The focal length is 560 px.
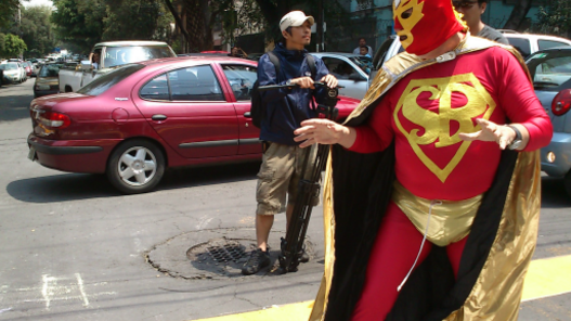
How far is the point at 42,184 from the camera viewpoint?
277 inches

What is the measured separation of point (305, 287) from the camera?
396 centimetres

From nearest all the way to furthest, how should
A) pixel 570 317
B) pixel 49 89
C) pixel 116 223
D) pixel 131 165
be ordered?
pixel 570 317
pixel 116 223
pixel 131 165
pixel 49 89

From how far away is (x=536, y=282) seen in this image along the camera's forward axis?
13.2ft

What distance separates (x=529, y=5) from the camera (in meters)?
17.3

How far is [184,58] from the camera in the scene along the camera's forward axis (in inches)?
277

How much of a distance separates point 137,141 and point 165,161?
1.35ft

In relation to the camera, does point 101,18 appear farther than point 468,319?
Yes

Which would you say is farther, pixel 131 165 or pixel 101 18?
pixel 101 18

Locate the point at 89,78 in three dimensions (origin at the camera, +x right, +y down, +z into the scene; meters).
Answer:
(-4.15, -1.73, 11.85)

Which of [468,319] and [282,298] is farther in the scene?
[282,298]

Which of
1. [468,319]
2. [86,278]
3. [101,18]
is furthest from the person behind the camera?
[101,18]

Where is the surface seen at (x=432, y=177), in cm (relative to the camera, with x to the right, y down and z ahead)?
(58, 7, 221)

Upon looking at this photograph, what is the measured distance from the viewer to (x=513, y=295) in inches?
87.2

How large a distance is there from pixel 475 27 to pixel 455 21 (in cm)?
217

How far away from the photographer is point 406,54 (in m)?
2.35

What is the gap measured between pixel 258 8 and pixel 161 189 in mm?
16852

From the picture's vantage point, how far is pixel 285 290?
393 cm

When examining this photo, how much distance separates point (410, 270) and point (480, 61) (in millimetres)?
870

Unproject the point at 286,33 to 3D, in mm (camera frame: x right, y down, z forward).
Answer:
(7, -890, 3920)

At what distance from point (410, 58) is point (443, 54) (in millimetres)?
161

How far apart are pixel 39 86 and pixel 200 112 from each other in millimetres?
16235

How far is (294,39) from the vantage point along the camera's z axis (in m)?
3.93
